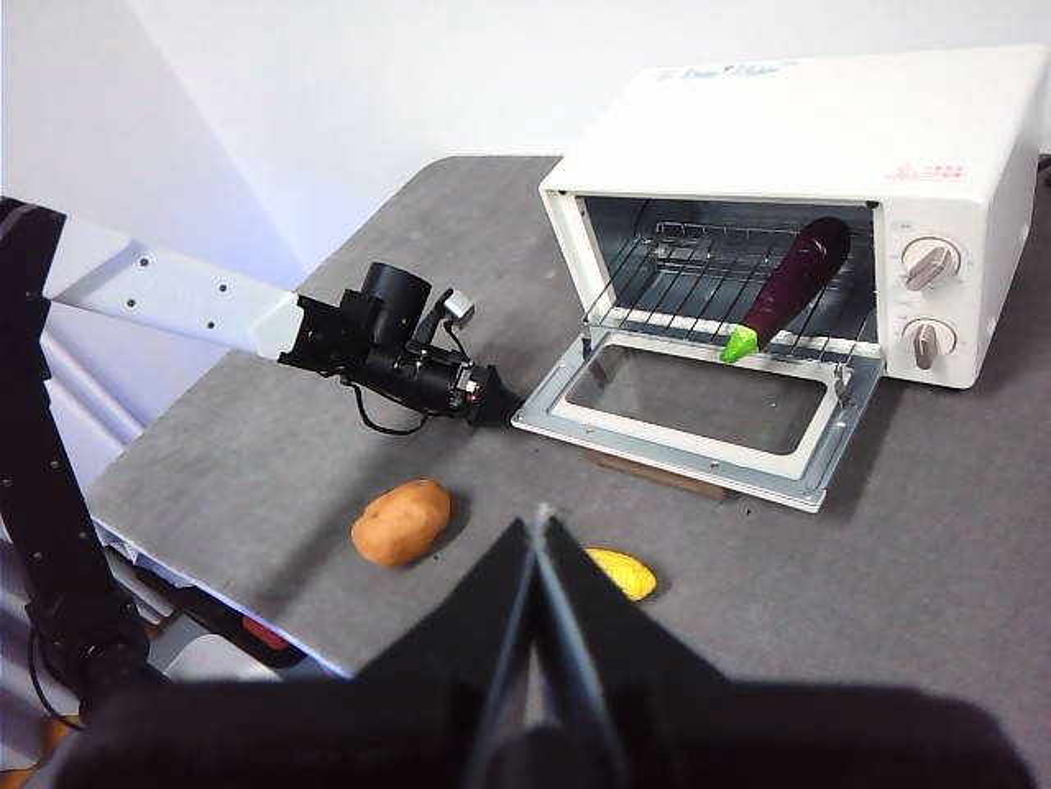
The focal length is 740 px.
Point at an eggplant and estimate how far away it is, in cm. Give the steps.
Location: (792, 283)
Opposite edges: (766, 280), (805, 306)
Span in pixels = √((805 − 766)² + (306 − 280)²) = 47 px
Actual span ≈ 3.9 cm
Depth = focal length × actual span / span in pixels = 740 × 3.9 / 47 = 61.4 cm
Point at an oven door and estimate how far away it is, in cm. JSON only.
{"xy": [698, 411], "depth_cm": 69.7}
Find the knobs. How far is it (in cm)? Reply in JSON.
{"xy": [930, 263], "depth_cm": 51.0}
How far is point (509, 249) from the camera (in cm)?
99.7
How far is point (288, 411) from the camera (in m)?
0.901
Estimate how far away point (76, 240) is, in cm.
51.9
